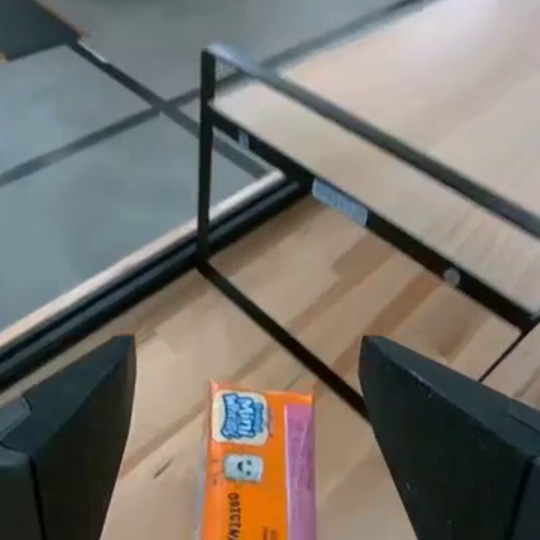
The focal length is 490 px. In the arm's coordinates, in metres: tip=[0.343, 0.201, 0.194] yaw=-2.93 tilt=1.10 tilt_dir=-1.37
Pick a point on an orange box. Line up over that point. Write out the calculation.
Orange box: at (258, 503)
Where the gripper would land: (236, 483)
Offset right in the picture ~ 0.008 m
Offset up in the picture ~ -0.006 m
Picture right, in the arm's axes = (cos(yaw), sin(yaw)) = (cos(-2.93), sin(-2.93)) = (-0.978, -0.210)
Picture up, in the arm's axes = (-sin(yaw), cos(yaw)) = (0.210, -0.978)
Move = offset right * picture right + offset up * picture up = 0.008 * (-0.978, -0.210) + (-0.006) * (0.210, -0.978) = (-0.009, 0.004) m
New position = tip + move = (0.343, 0.201) + (-0.009, 0.004) = (0.334, 0.205) m
Length of the move = sqrt((-0.009)**2 + 0.004**2) = 0.010 m
Lined up to begin with (within 0.02 m)? 0.010 < 0.02, so yes
